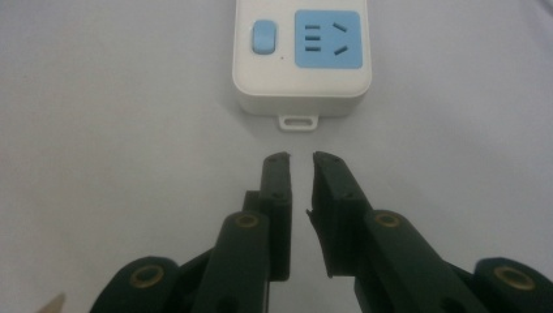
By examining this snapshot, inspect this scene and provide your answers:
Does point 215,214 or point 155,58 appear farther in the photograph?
point 155,58

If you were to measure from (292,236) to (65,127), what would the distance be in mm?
144

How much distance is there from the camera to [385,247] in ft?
0.200

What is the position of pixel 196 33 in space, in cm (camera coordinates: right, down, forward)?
(-5.0, -7.7, 17.8)

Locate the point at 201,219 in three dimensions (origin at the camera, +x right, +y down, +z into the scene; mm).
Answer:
(-40, 34, 153)

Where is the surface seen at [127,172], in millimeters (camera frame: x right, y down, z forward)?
(-83, 9, 158)

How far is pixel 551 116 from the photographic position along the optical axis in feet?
0.556

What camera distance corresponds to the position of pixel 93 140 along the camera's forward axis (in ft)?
0.530

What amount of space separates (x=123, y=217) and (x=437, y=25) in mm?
223

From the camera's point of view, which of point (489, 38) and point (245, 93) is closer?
point (245, 93)

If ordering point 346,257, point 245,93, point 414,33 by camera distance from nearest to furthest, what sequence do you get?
point 346,257 → point 245,93 → point 414,33

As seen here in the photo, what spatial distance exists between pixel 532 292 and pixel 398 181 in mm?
111

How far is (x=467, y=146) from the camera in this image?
0.164 metres

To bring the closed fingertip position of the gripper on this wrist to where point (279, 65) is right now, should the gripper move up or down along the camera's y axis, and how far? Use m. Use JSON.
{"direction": "up", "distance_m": 0.052}

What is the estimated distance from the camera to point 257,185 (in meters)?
0.158

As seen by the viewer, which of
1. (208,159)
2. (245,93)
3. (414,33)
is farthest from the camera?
(414,33)

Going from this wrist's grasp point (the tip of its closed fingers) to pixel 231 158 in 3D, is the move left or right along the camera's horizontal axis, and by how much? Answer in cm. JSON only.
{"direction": "left", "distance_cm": 3.4}

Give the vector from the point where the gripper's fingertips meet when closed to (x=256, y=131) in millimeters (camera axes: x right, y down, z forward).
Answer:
(-20, -21, 52)

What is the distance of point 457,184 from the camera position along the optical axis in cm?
16.0

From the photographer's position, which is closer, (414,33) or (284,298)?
(284,298)

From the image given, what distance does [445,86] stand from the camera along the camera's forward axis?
0.566 feet

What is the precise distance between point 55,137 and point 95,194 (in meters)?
0.043

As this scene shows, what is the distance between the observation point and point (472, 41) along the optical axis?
180mm

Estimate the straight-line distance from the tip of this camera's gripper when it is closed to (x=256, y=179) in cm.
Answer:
5.0

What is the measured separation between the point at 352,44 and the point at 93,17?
0.163 m

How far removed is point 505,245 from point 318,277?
103 millimetres

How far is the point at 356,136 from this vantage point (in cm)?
16.5
